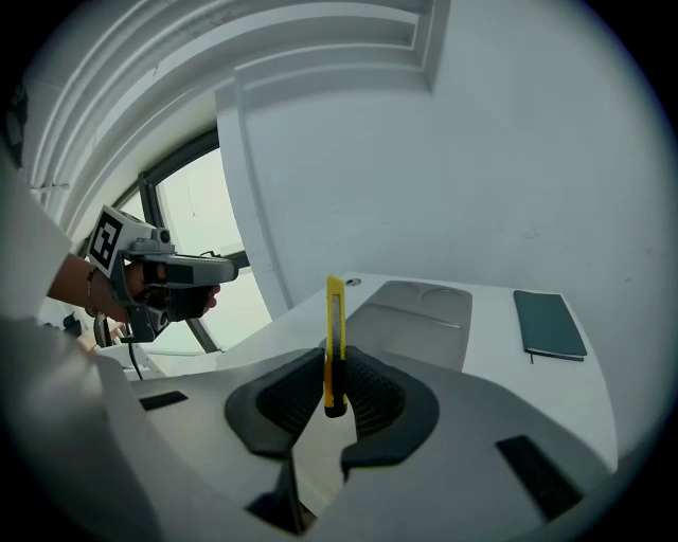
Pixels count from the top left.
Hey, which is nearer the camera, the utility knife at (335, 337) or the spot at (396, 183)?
the utility knife at (335, 337)
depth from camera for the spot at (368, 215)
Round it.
around 68 cm
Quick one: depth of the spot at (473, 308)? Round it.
around 33 cm
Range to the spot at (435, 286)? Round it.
around 32 cm
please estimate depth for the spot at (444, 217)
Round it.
around 69 cm
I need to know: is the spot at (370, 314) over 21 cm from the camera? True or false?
true
